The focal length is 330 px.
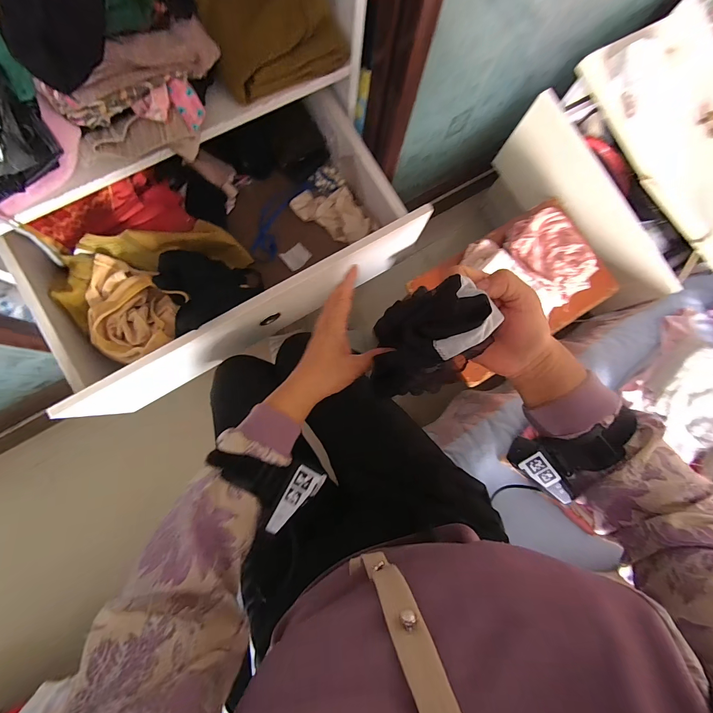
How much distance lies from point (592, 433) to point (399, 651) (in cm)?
23.7

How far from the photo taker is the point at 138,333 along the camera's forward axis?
51.2cm

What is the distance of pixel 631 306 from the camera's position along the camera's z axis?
66.1cm

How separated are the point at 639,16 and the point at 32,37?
1.01 meters

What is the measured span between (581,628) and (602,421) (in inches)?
7.00

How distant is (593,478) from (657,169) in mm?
637

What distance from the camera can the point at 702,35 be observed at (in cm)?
58.0

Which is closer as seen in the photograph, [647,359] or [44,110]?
[44,110]

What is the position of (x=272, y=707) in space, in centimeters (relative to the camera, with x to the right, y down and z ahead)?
(-4.6, 19.0, 17.8)

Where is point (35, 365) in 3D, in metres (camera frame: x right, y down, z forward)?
(-0.631, 0.017, 0.646)

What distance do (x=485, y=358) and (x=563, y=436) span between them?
0.344ft

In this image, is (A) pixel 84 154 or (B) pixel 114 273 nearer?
(A) pixel 84 154

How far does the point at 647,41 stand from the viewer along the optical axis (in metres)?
0.58

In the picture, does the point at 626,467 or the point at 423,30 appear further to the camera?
the point at 423,30

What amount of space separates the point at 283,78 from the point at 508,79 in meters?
0.43

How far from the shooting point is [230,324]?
489 mm

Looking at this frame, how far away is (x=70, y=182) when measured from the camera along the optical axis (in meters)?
0.45

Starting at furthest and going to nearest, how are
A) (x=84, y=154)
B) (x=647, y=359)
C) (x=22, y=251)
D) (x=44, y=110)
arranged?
(x=647, y=359) > (x=22, y=251) > (x=84, y=154) > (x=44, y=110)

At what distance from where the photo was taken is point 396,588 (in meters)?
0.23

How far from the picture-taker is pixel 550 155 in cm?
65.4

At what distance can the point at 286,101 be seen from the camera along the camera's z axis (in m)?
0.50

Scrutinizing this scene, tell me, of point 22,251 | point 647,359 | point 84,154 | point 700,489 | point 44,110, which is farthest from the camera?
point 647,359

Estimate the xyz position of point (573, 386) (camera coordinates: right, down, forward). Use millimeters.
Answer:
(199, 28, 302)
